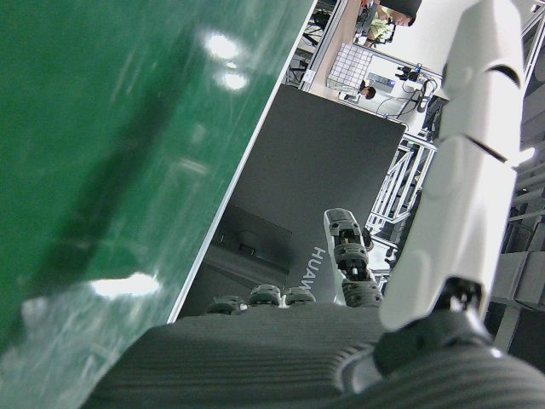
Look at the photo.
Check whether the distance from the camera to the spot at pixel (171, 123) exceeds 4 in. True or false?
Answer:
True.
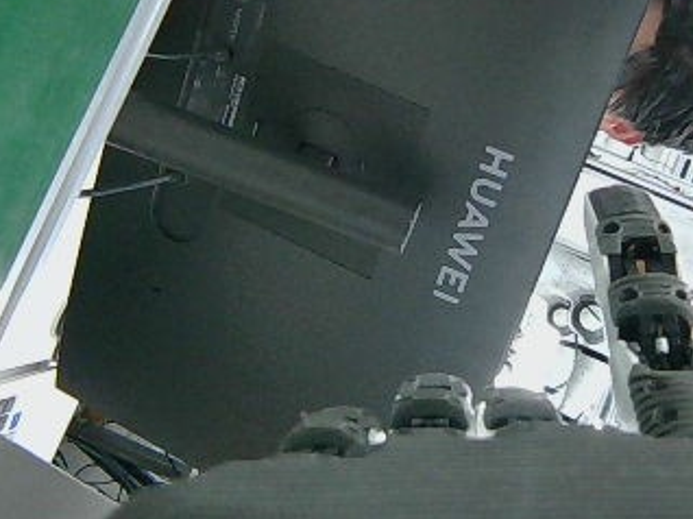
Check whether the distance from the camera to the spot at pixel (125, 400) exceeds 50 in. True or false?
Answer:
False.
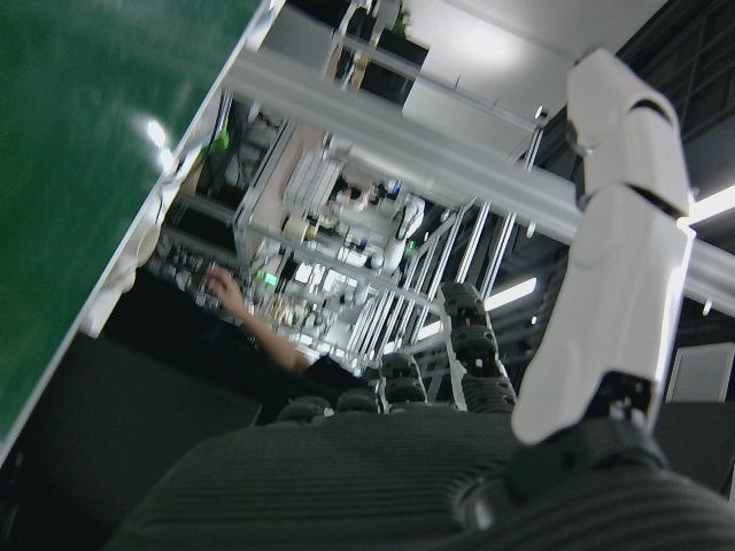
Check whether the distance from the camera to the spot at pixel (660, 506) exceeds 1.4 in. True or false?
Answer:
True.
